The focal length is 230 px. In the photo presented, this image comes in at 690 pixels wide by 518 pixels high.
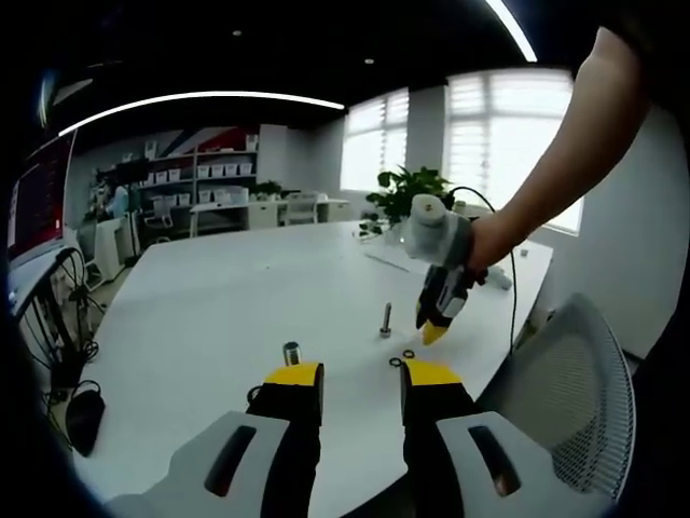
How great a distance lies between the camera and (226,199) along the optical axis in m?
2.849

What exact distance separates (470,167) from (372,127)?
212.9 cm

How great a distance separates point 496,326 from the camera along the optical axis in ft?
1.292

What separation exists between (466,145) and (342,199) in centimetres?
269.8

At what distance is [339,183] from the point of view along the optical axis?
4.531 meters

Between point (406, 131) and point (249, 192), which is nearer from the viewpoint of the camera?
point (406, 131)

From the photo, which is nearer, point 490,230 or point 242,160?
point 490,230

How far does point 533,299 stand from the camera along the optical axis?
510 mm

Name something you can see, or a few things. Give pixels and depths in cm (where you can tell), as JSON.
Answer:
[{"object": "small stud", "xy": [385, 325], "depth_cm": 36.4}, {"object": "bigger bolt", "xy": [290, 352], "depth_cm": 22.5}, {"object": "grey mesh chair", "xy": [570, 398]}, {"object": "potted plant", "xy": [409, 192]}]

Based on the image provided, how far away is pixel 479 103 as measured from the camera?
78.27 inches

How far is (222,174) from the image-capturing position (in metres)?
4.242

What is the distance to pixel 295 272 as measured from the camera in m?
0.607

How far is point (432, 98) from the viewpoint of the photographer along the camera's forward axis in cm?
243.1

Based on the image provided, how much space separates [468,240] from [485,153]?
260.9 centimetres

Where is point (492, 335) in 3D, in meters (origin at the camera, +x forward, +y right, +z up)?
(0.365, 0.254, -0.137)

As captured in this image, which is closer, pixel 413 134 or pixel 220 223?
pixel 413 134

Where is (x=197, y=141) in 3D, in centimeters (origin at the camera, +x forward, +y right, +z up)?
(374.9, -370.0, 278.2)

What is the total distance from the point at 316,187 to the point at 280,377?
18.420ft
